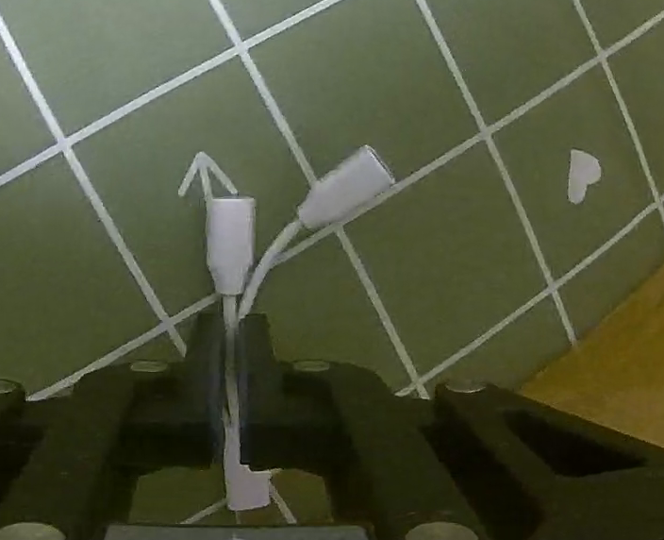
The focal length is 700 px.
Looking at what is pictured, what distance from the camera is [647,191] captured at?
20.4cm

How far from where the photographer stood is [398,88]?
0.174 metres

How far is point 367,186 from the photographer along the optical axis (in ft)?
0.573

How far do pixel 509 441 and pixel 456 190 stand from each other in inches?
4.34

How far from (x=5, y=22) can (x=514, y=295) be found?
0.151 meters

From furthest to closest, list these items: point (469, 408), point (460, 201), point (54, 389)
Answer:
point (460, 201)
point (54, 389)
point (469, 408)

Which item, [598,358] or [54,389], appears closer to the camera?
[54,389]

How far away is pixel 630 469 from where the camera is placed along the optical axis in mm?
75

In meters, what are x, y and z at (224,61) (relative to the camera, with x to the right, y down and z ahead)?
(-0.025, -0.049, 0.160)

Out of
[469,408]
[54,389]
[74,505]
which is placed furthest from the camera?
[54,389]

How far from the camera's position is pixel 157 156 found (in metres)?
0.159

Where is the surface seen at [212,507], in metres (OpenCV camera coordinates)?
(-0.029, 0.062, 0.172)

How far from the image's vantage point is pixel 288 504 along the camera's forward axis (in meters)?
0.178

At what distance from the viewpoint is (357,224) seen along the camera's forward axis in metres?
0.176

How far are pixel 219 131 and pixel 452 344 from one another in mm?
84

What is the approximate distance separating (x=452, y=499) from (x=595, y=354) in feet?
0.460

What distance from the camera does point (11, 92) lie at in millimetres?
146

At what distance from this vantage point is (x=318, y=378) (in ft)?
0.345

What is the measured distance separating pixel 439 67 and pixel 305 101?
3.8 cm

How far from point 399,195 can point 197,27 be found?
6.6 cm

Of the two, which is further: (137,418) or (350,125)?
(350,125)

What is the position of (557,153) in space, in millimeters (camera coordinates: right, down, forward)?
(65, -31, 192)

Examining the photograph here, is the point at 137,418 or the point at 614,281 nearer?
the point at 137,418
